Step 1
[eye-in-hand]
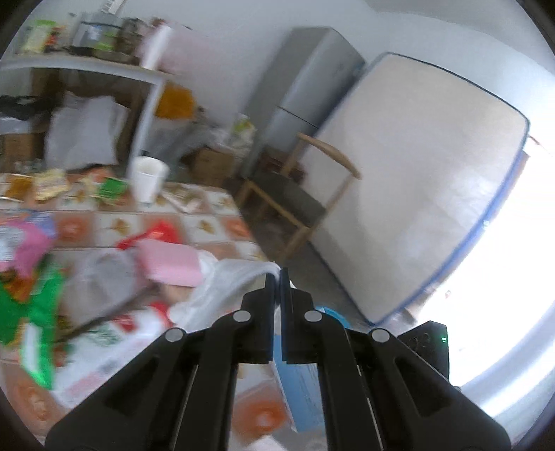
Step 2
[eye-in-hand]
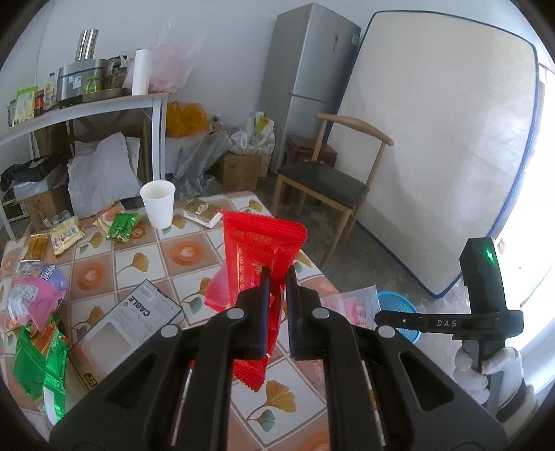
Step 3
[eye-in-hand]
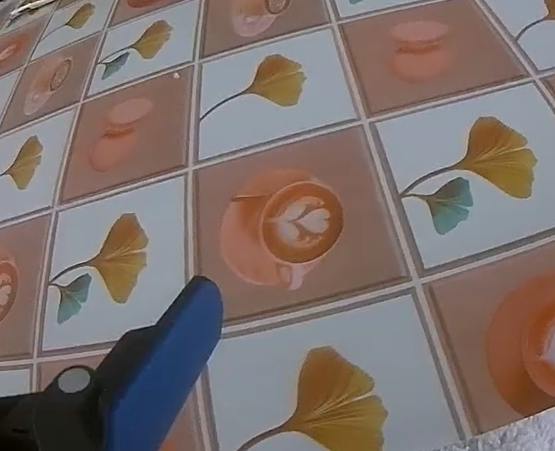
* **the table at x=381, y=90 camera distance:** 0.25 m
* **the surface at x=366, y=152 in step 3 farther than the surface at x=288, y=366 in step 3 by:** 0.04 m
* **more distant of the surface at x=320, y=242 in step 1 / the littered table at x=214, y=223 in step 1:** the surface at x=320, y=242 in step 1
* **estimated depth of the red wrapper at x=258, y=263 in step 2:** 0.12 m
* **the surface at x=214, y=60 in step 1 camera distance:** 1.50 m
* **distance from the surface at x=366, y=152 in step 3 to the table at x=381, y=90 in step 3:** 0.04 m
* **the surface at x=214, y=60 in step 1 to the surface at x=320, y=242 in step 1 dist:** 1.87 m
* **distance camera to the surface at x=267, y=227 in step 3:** 0.23 m
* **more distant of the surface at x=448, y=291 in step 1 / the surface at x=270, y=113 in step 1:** the surface at x=448, y=291 in step 1
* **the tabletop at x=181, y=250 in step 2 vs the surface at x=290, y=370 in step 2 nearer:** the surface at x=290, y=370 in step 2
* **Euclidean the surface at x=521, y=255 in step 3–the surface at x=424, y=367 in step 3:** 0.06 m
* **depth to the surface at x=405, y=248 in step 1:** 1.15 m
